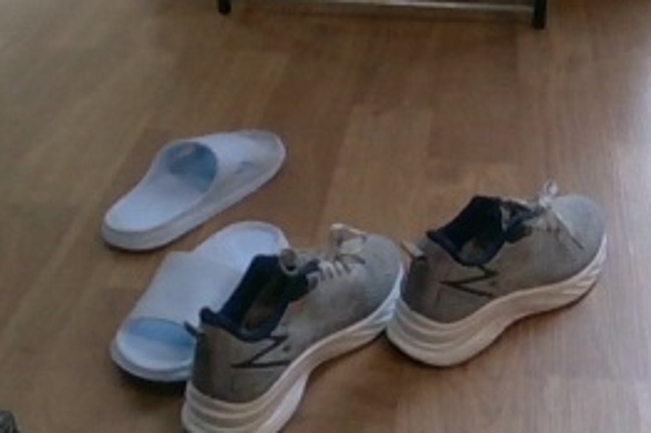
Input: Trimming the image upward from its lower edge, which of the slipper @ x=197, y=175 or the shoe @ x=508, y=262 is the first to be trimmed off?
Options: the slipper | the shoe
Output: the shoe
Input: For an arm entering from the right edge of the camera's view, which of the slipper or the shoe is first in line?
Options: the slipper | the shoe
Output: the shoe
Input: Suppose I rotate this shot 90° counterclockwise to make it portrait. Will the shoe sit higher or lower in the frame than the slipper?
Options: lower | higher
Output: higher
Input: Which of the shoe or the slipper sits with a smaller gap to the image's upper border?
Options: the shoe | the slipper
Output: the slipper
